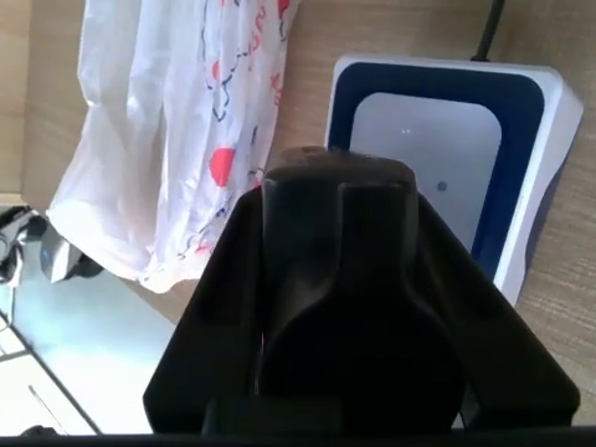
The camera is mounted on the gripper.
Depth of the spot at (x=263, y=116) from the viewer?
Somewhere near 0.269 m.
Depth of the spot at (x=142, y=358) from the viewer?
Somewhere near 1.704 m.
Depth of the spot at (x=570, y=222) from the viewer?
Somewhere near 0.189 m.
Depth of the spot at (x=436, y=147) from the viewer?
Somewhere near 0.160 m.
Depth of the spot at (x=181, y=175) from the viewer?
Somewhere near 0.256 m.
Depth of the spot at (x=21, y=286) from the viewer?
Somewhere near 2.516 m.
